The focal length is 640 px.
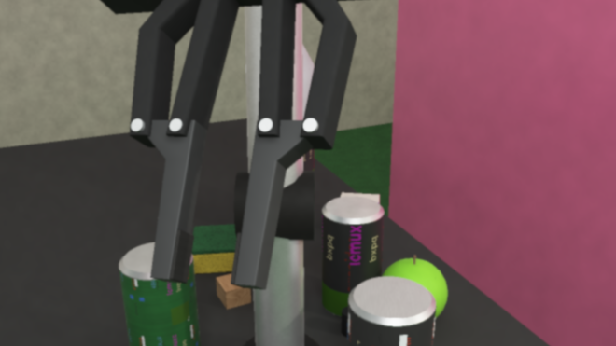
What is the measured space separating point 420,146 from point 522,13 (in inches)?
17.53

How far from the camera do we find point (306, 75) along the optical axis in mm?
808

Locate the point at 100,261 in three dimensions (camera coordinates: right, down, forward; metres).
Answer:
(-0.266, 0.114, 0.827)

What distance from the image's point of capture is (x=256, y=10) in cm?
49.2

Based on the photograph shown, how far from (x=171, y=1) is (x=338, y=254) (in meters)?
0.469

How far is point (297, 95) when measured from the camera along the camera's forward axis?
511 mm

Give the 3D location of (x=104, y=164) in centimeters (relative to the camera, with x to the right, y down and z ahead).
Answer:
(-36.5, -1.5, 115.8)

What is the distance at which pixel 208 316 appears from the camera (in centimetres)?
70.9

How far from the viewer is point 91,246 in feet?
2.839

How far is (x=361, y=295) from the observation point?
0.545 m

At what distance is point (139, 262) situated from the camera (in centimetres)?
57.6

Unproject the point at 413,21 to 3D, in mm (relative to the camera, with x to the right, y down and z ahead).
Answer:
(234, -337, 1438)

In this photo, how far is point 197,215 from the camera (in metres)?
0.953

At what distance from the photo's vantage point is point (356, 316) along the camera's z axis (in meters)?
0.527

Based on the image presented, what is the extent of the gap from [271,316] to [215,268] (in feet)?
0.823
